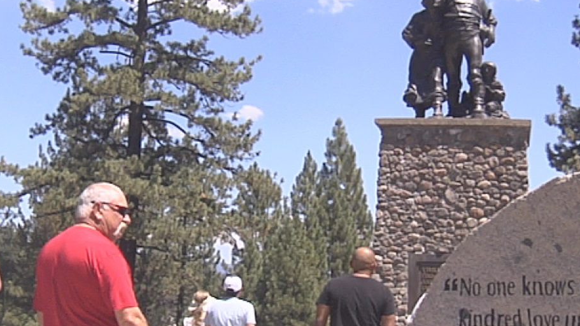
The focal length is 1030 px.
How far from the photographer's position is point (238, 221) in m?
26.3

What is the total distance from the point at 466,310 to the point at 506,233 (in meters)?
0.38

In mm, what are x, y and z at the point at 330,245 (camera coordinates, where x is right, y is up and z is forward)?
(1552, -3152, 39128)

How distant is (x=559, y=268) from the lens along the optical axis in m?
4.30

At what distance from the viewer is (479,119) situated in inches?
619

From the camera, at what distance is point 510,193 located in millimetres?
15602

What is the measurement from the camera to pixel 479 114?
16.0m

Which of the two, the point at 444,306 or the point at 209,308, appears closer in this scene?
the point at 444,306

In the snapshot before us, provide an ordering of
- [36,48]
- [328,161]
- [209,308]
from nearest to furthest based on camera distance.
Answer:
[209,308] < [36,48] < [328,161]

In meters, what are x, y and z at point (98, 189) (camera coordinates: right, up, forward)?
(-0.93, -0.13, 4.96)

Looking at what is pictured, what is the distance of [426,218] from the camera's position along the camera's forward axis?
15807 mm

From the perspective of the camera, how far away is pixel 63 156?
26708 mm

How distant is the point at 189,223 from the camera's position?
26.1 metres

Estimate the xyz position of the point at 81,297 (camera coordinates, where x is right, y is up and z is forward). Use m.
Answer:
(-0.94, -0.60, 4.58)

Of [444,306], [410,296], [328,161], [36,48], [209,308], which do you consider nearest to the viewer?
[444,306]

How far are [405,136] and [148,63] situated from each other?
507 inches

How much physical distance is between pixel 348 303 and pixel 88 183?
19.2 metres

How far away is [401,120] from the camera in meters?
15.8

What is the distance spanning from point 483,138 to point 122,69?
12806mm

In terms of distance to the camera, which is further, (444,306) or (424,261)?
(424,261)

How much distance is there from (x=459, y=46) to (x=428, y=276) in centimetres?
371

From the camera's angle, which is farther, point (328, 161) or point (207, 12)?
point (328, 161)

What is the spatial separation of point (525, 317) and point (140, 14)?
24.3 m
